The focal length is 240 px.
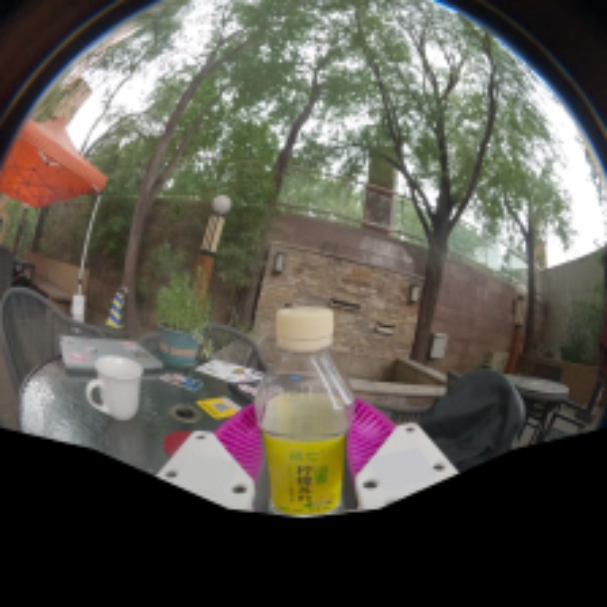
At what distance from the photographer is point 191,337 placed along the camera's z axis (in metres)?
0.625

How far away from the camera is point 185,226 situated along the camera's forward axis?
2700 millimetres

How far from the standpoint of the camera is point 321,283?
337.8 cm

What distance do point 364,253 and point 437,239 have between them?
1264 mm

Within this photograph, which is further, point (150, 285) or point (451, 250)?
point (451, 250)

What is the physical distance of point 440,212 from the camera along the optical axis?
3.117 meters

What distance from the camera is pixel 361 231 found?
11.341 feet

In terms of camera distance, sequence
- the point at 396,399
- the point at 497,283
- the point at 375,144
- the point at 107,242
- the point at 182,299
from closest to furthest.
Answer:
the point at 182,299 < the point at 396,399 < the point at 107,242 < the point at 375,144 < the point at 497,283

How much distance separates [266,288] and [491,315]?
4.367 meters

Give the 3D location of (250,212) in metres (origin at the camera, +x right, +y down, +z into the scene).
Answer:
(-0.647, -1.065, 2.632)

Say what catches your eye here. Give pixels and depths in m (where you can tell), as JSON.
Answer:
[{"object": "chair", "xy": [25, 331]}, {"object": "orange parasol", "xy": [47, 169]}, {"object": "bottle", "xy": [304, 413]}, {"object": "round table", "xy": [66, 413]}, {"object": "small potted plant", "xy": [180, 315], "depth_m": 0.624}]

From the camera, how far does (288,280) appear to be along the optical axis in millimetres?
3276

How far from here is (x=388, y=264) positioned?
3.573 m

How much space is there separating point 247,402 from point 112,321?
2.843 metres

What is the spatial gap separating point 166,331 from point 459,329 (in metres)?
4.302

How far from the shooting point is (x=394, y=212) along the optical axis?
352.0cm

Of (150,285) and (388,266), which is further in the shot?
(388,266)

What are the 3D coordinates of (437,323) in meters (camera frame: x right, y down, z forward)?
(2.174, 0.355, 3.442)
